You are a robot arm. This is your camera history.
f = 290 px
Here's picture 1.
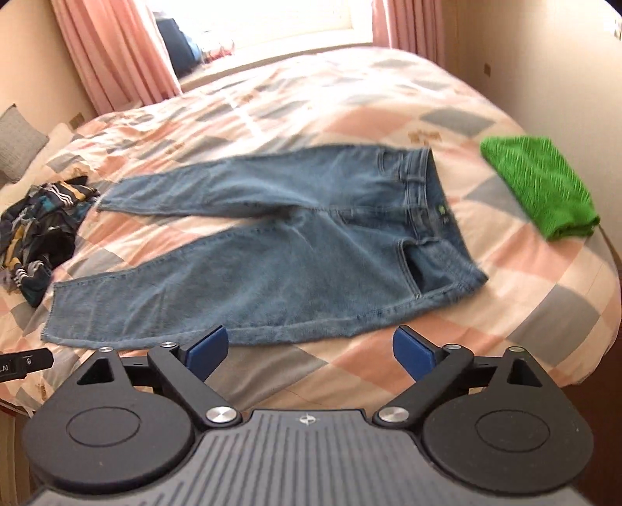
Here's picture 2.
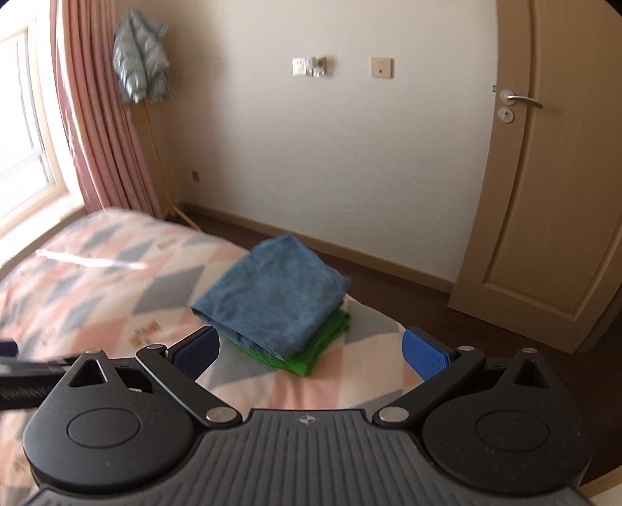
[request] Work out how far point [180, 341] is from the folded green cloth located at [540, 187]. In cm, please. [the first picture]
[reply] 68.7 cm
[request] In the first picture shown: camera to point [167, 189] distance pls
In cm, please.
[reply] 70.4 cm
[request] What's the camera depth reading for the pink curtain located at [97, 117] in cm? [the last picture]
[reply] 126.1 cm
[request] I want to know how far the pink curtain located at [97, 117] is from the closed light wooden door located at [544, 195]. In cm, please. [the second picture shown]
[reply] 231.1 cm
